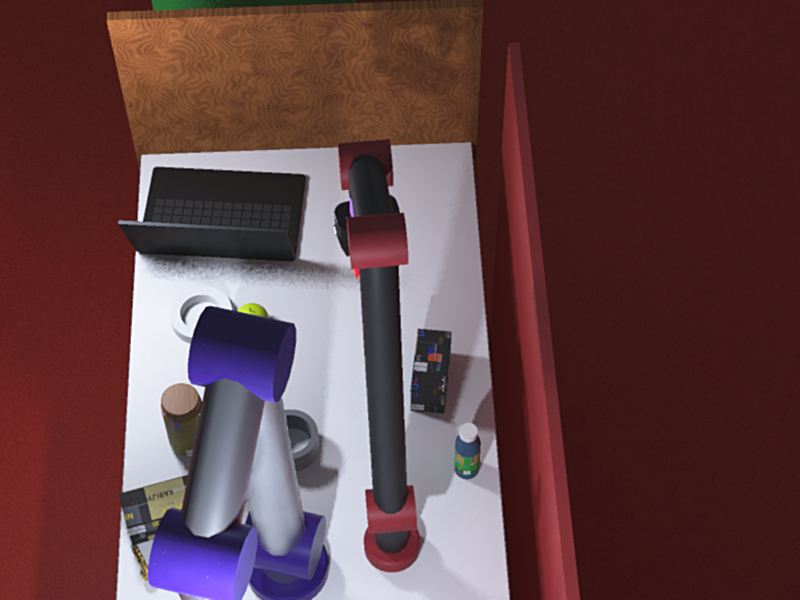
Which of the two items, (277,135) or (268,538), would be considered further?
(277,135)

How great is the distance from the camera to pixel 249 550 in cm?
221.2

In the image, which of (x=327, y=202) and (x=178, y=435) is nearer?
(x=178, y=435)

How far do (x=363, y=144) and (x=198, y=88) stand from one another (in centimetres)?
75.8

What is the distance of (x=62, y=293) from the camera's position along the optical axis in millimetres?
4020

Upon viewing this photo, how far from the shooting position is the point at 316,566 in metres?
2.77

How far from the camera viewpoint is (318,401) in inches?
119.25

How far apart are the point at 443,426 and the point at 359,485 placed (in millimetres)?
188

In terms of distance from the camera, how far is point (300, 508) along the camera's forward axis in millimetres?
2622

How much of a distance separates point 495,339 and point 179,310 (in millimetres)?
926

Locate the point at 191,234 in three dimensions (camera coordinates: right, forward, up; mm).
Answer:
(-377, 3062, 118)

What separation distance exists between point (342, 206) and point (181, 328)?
1.857ft

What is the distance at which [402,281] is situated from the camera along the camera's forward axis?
10.411 ft

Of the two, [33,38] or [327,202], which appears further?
[33,38]

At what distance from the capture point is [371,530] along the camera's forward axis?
8.939 feet

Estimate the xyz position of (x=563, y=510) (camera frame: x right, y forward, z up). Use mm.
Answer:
(252, 2610, -325)

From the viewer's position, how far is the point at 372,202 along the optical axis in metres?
2.37

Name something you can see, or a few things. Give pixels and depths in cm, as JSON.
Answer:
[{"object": "laptop", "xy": [222, 208], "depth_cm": 325.8}, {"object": "jar", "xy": [181, 416], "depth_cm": 285.4}]
